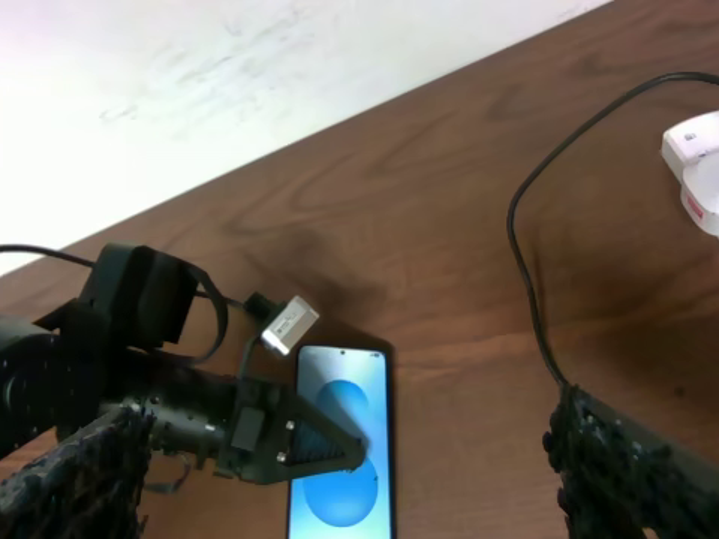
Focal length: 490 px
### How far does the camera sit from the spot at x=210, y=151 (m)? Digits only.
0.624

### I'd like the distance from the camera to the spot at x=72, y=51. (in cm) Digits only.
49.6

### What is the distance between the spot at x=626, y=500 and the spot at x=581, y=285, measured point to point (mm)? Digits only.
339

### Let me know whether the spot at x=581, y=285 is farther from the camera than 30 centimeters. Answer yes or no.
Yes.

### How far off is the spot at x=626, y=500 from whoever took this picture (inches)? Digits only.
2.6

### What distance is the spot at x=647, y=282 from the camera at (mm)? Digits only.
359

